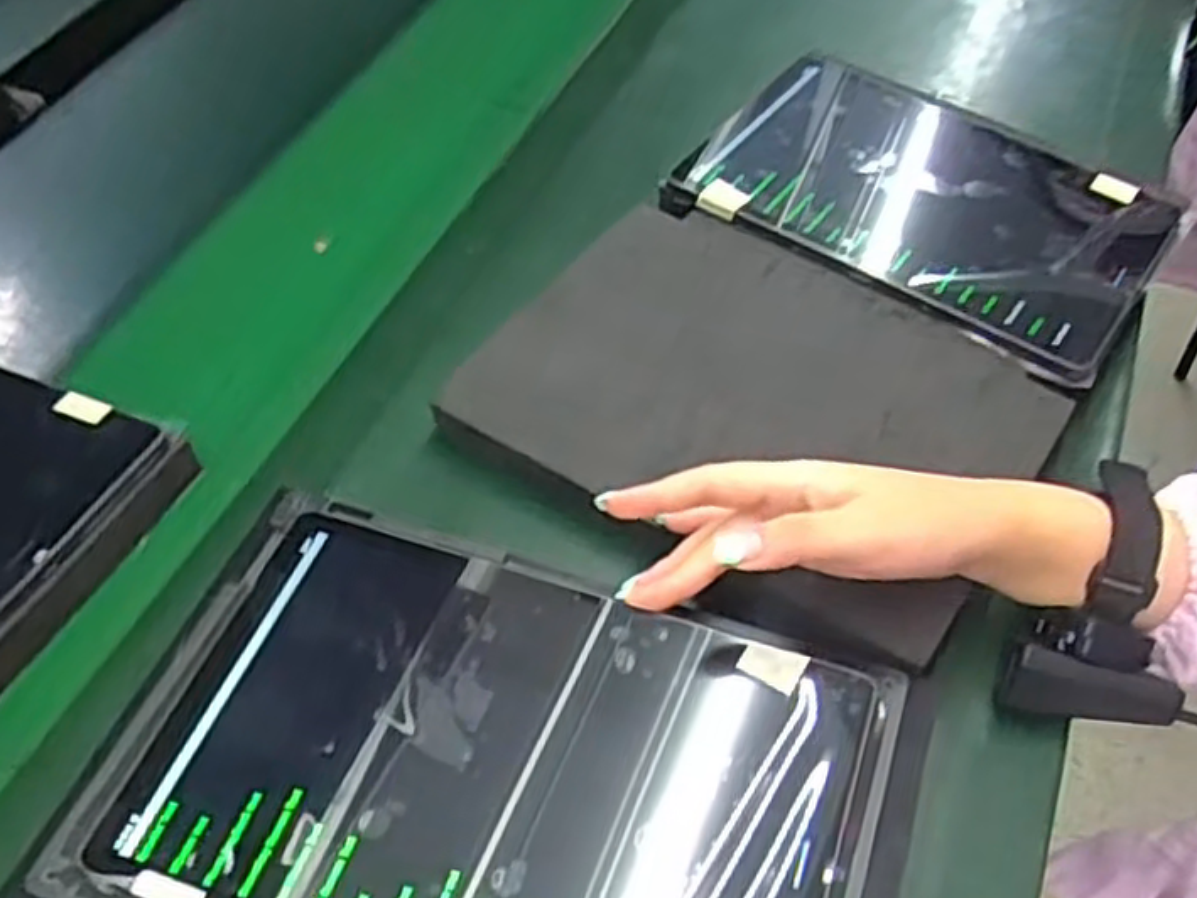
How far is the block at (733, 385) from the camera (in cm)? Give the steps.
Endpoints: (491, 336), (966, 601)
Real size ~ 26.7 cm
Apparent size = sqrt((966 - 491)**2 + (601 - 336)**2) = 544 px
Focal length ~ 1110 px
Distance = focal length * real size / apparent size = 1110 * 26.7 / 544 = 54.5 cm
